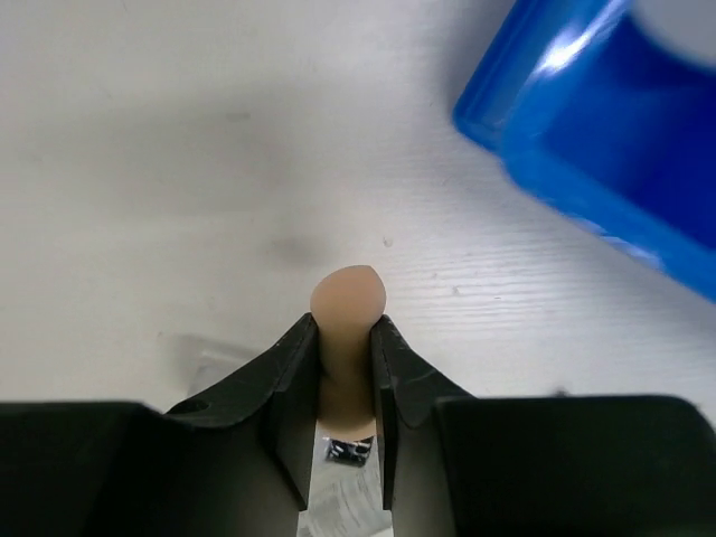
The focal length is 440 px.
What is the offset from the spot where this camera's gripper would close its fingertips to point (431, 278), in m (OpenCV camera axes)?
(0.038, -0.015, 0.055)

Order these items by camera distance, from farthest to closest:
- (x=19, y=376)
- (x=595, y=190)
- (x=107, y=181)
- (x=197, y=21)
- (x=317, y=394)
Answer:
(x=19, y=376) → (x=107, y=181) → (x=197, y=21) → (x=317, y=394) → (x=595, y=190)

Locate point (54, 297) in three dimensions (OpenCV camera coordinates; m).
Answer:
(-0.148, 0.011, 0.209)

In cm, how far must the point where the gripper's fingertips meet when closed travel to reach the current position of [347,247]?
5.7

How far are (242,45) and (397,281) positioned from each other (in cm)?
11.7

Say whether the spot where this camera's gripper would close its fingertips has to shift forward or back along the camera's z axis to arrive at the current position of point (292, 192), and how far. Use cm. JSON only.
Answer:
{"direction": "forward", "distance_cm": 3.9}

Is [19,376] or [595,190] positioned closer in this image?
[595,190]

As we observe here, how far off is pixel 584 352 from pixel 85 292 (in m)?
0.248

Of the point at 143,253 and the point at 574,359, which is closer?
the point at 143,253

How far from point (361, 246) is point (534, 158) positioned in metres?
0.106

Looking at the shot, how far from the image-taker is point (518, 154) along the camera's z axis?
10.1 centimetres

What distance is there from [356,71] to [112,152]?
10.6 cm

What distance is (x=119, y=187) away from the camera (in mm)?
187

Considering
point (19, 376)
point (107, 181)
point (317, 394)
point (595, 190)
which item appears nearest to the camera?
point (595, 190)

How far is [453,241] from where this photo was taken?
0.197 metres

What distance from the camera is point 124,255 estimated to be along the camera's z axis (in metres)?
0.200

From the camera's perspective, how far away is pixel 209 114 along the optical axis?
175 millimetres

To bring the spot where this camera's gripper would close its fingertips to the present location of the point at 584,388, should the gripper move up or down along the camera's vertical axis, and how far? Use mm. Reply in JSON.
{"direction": "down", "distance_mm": 44}

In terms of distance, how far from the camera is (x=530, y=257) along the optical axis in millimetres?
200

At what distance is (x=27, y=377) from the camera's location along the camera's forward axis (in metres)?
0.228

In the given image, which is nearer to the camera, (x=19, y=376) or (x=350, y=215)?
(x=350, y=215)

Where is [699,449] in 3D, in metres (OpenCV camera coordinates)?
(0.025, 0.013, 0.032)

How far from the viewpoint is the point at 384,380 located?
3.48 inches

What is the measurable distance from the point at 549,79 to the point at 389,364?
0.233 ft

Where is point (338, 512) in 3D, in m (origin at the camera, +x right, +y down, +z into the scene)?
(-0.012, 0.120, 0.219)

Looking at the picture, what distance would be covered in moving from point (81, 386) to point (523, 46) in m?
0.257

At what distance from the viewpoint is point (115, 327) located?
215 mm
